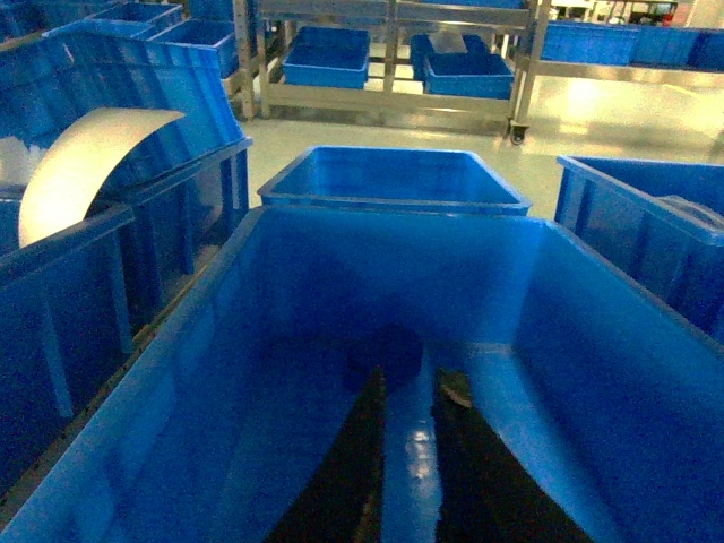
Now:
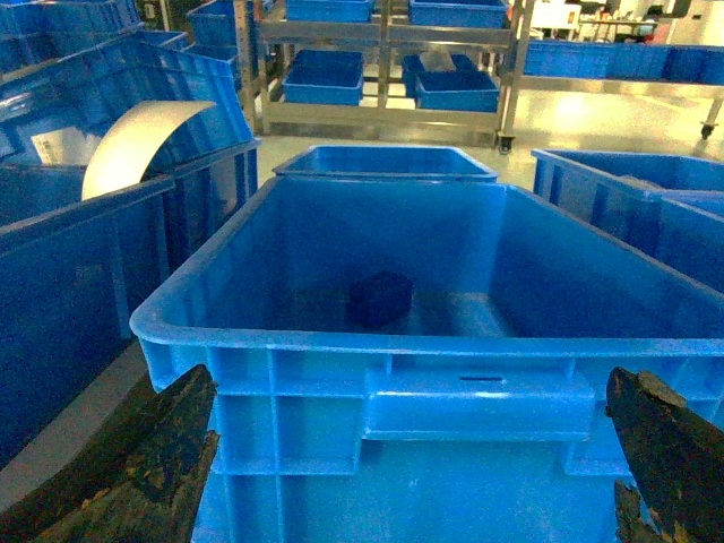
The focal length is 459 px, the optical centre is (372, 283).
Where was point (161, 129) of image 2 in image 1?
[113, 149]
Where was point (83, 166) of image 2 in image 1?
[22, 188]
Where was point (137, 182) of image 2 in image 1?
[81, 220]
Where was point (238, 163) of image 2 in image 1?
[224, 169]
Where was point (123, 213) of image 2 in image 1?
[58, 265]
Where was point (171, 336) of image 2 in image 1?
out of view
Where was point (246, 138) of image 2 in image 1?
[234, 139]
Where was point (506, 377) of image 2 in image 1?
out of view
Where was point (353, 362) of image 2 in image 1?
out of view
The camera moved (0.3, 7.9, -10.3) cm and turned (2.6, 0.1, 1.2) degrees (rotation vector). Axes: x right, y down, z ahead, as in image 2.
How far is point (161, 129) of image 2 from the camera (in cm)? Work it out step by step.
Same point in image 1: (113, 149)
Lens distortion: small
With the camera's turn undone = (113, 149) rotated by (-2.6, -0.1, -1.2) degrees = (113, 177)
Disparity in x = 113 - 161 = -48 px
Pixels from centre = 113 - 372 = -259 px
Depth = (focal length · move right - pixels from centre · move ahead) / disparity = (459 · 0.3 - (-259) · (-10.3)) / (-48) = (137.7 - 2667.7) / (-48) = -2530 / (-48) = 52.7 cm
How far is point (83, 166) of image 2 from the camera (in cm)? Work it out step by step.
Same point in image 1: (22, 188)
Lens distortion: small
With the camera's turn undone = (22, 188) rotated by (-2.6, -0.1, -1.2) degrees = (22, 217)
Disparity in x = 22 - 83 = -61 px
Pixels from centre = 22 - 372 = -350 px
Depth = (focal length · move right - pixels from centre · move ahead) / disparity = (459 · 0.3 - (-350) · (-10.3)) / (-61) = (137.7 - 3605) / (-61) = -3467.3 / (-61) = 56.8 cm
